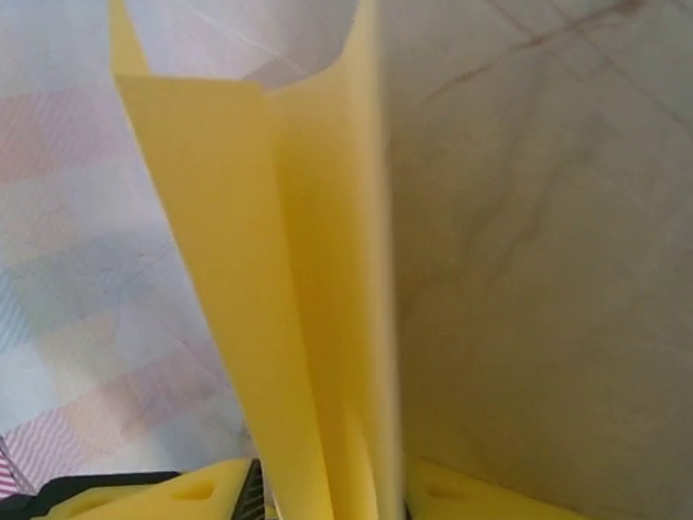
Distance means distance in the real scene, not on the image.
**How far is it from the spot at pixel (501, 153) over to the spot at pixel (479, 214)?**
~0.9 cm

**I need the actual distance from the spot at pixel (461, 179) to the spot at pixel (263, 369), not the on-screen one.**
~4.2 cm

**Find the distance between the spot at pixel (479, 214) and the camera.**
~7.6 cm

